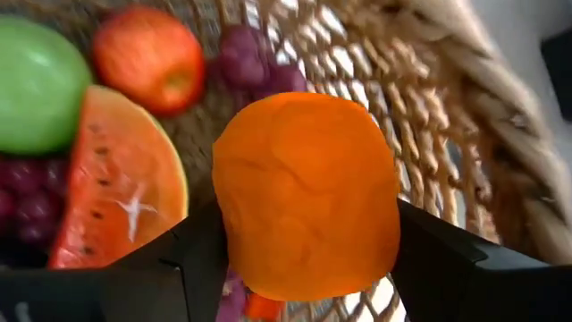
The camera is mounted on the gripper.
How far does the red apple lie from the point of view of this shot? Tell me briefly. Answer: About 19 cm.
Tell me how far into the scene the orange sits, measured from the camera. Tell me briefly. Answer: About 8 cm from the camera.
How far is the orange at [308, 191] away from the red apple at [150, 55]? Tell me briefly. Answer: Roughly 16 cm.
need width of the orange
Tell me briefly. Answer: 5 cm wide.
